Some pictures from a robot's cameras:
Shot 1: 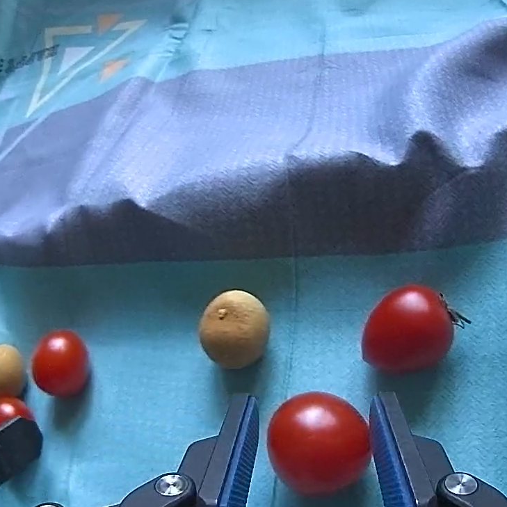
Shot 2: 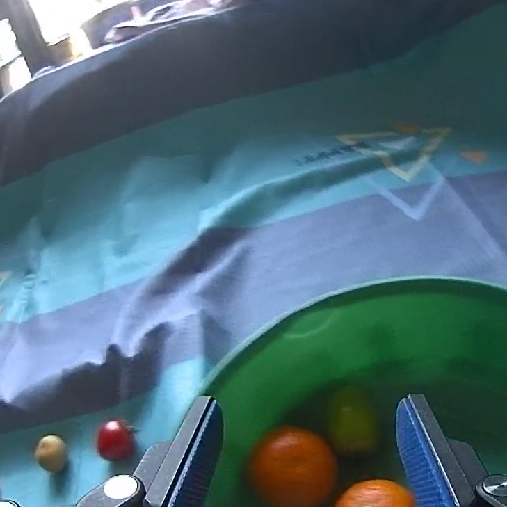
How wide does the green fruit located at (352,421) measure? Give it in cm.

2.6

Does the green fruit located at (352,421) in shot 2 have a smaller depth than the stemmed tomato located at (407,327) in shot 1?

no

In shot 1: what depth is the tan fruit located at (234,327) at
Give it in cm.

14.2

